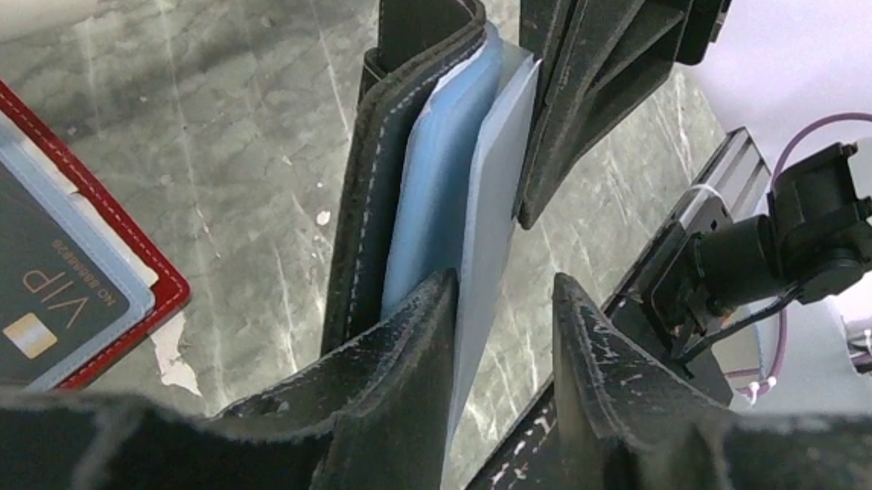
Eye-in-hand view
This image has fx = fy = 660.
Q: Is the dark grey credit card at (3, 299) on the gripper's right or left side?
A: left
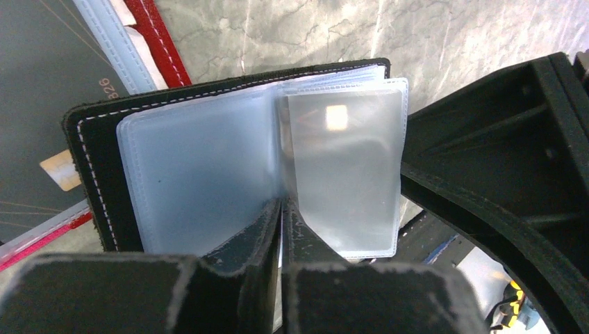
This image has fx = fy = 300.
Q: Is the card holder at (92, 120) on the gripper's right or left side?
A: left
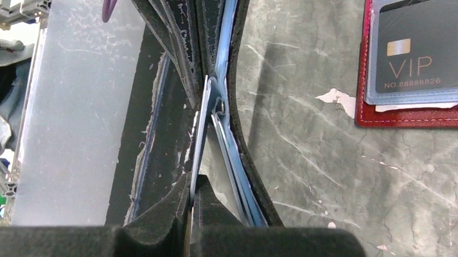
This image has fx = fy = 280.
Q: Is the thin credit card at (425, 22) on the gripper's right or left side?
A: right
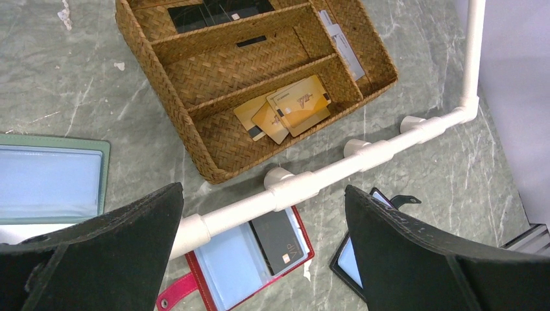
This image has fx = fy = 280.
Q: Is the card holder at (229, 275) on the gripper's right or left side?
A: left
